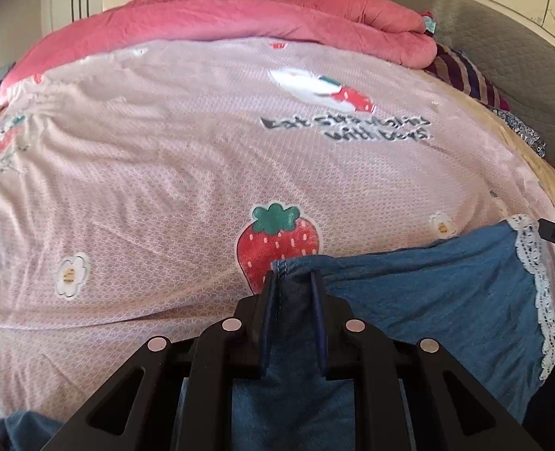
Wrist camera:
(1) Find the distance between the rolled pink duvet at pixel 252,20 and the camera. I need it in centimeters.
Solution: Roughly 41 cm.
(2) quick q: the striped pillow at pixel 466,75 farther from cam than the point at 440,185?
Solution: Yes.
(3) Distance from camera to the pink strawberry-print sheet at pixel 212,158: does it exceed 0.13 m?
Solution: Yes.
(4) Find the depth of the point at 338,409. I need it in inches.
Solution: Roughly 3 in.
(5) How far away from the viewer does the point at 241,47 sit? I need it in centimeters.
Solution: Roughly 38 cm.
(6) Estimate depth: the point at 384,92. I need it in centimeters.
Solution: Roughly 34 cm.
